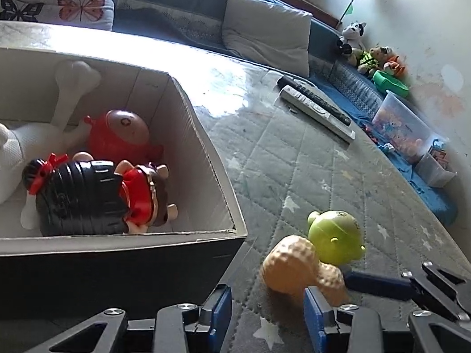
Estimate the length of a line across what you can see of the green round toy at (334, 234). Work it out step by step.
True span: about 5.0 cm
Edge pixels: (329, 210), (341, 265)
Apparent span = sqrt((341 - 329)^2 + (265 - 210)^2) = 56 px
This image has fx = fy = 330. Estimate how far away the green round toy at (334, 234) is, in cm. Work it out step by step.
Depth = focal length * true span / apparent span = 330 * 5.0 / 56 = 29.5 cm
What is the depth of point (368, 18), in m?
2.288
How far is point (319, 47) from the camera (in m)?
2.215
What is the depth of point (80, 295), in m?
0.143
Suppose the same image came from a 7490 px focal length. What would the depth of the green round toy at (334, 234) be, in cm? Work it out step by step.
Depth = focal length * true span / apparent span = 7490 * 5.0 / 56 = 668.8 cm
